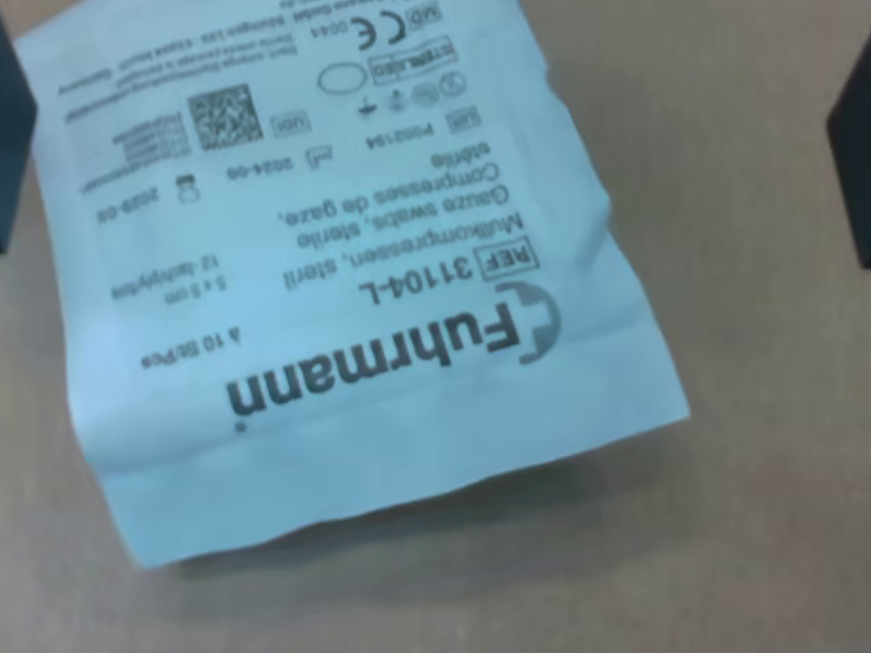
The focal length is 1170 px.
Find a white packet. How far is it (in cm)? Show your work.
Pixel: (353, 296)
Opposite edges: (58, 287), (576, 134)
Span in the image = √((576 - 58)² + (287 - 134)²) = 540 px
Physical span ≈ 6.9 cm
Distance from the camera = focal length · physical span / span in the image = 1170 · 6.9 / 540 = 14.9 cm
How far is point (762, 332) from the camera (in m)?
0.17
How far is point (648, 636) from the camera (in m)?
0.15
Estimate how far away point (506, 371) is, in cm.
14.0
